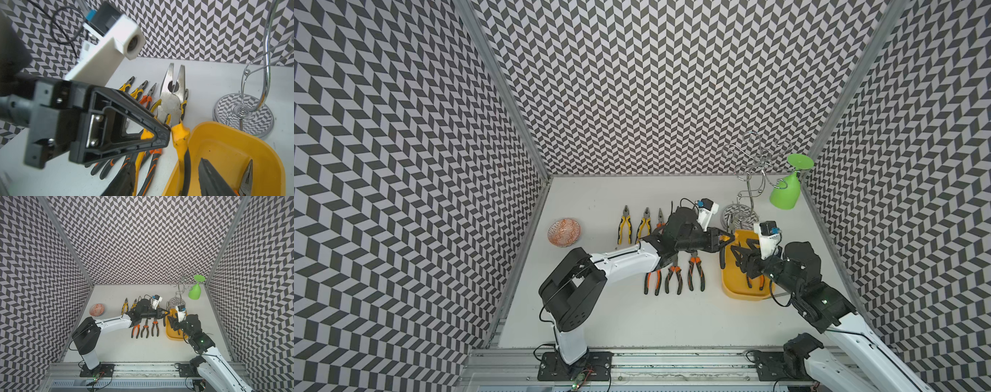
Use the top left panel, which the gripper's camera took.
**whats the distance to the box at pixel (x=234, y=148) from the gripper fingers
(in centimetres) Tell me briefly.**
Around 24.6 centimetres to the box at pixel (x=234, y=148).

